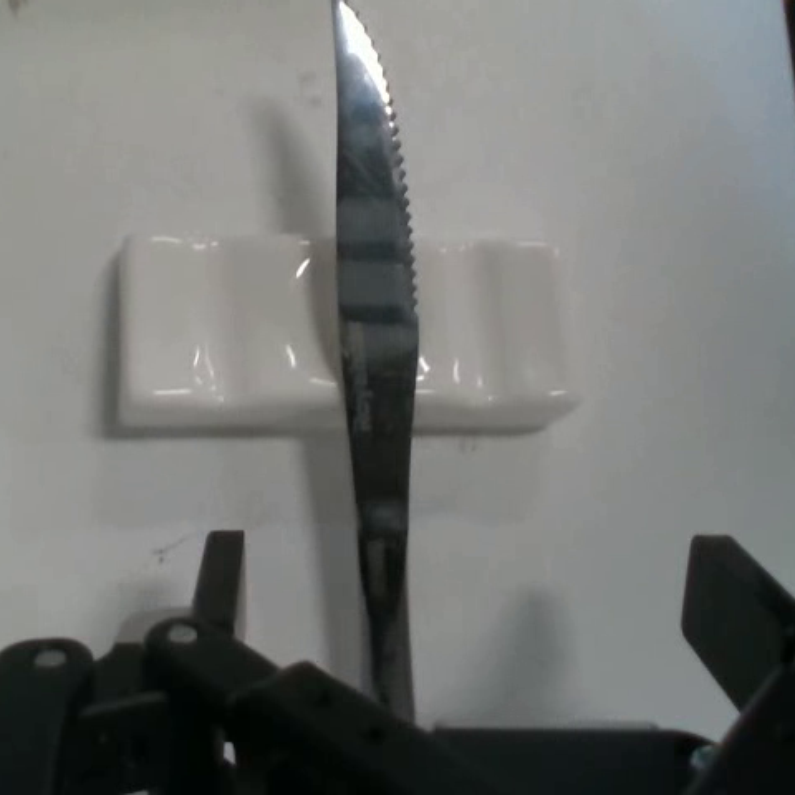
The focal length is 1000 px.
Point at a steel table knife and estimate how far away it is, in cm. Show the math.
Position in the image: (373, 236)
Edge pixels: (341, 361), (415, 356)
Apparent size = √((415 − 341)² + (361 − 356)²) = 74 px
Physical size ≈ 1.6 cm
Depth = focal length × physical size ÷ apparent size = 1000 × 1.6 ÷ 74 = 21.6 cm
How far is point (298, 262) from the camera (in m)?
0.222
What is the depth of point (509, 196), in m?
0.250
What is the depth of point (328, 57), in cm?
25.0
